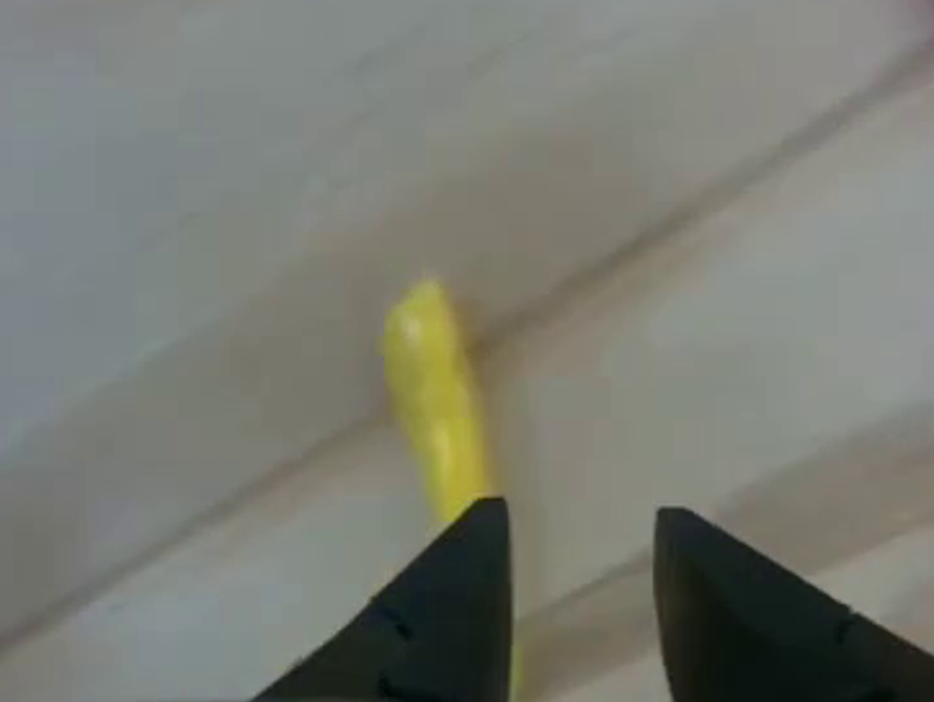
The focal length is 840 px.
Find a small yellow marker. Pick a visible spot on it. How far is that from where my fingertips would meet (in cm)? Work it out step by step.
Where the fingertips would meet: at (593, 541), depth ≈ 11.0 cm
Small yellow marker: at (434, 414), depth ≈ 15.4 cm
Forward = object depth − fingertip depth = 15.4 − 11.0 = 4.4 cm
Right of the fingertips ≈ -2.5 cm
Down from the fingertips ≈ -1.6 cm
Distance = √(forward² + right² + down²) = √(4.4² + (-2.5)² + (-1.6)²) = 5.3 cm
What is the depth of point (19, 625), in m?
0.17
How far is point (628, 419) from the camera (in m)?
0.16
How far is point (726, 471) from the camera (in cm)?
16.6
